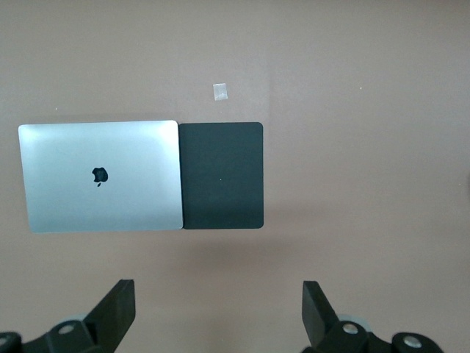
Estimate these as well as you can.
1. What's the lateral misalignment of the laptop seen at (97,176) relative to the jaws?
left: 9.8 in
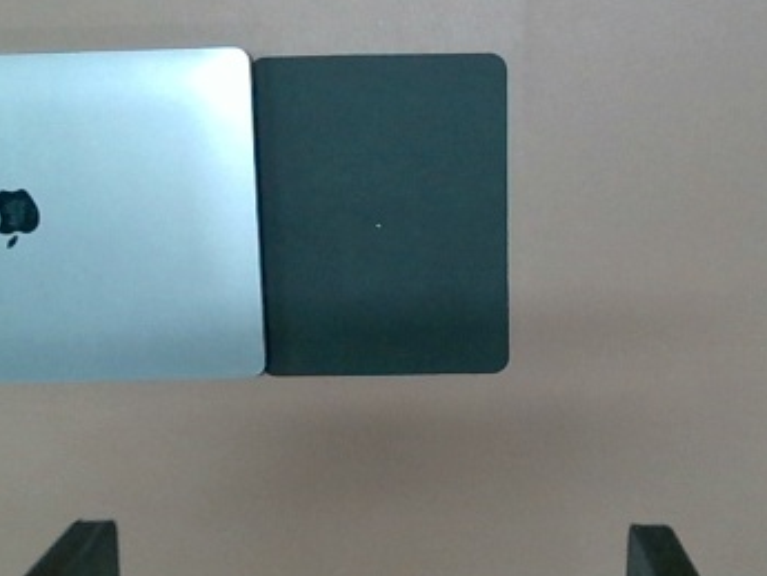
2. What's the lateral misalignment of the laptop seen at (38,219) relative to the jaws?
left: 9.1 in
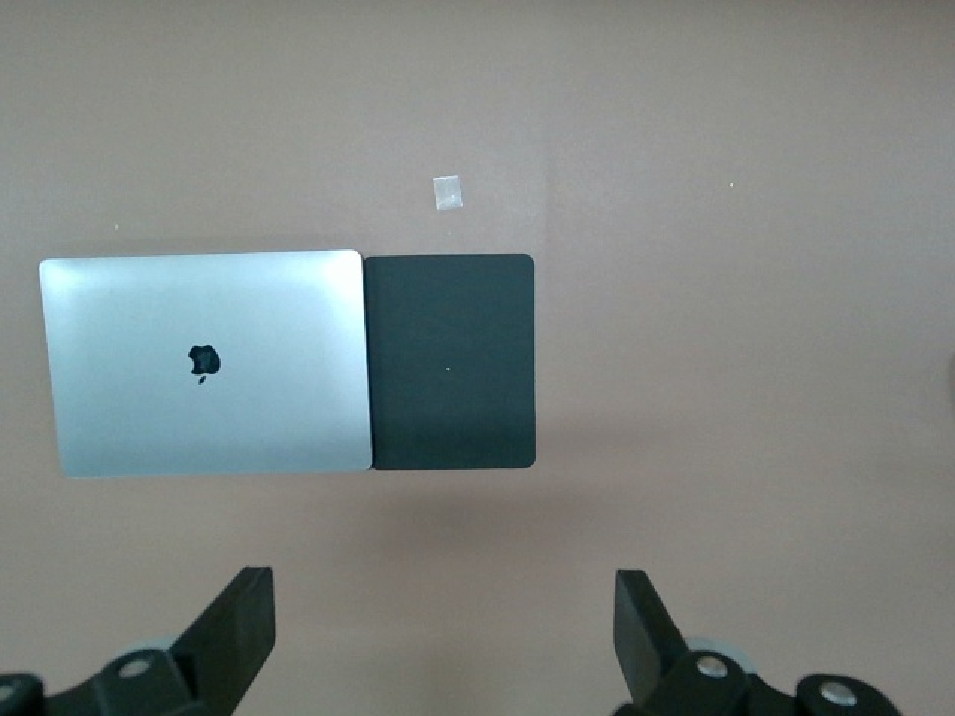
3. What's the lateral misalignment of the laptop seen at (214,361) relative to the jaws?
left: 9.3 in
